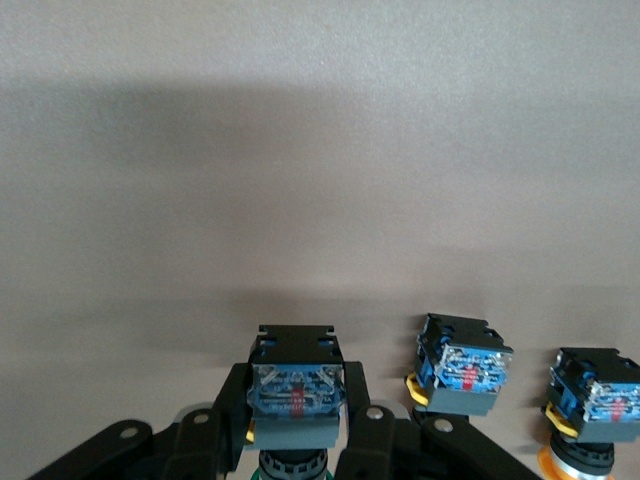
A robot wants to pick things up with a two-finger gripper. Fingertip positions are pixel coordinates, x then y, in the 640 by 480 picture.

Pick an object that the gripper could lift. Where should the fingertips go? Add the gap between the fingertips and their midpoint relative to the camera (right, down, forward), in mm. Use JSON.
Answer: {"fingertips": [[437, 412], [470, 288]], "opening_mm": 77, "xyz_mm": [66, 58, 196]}

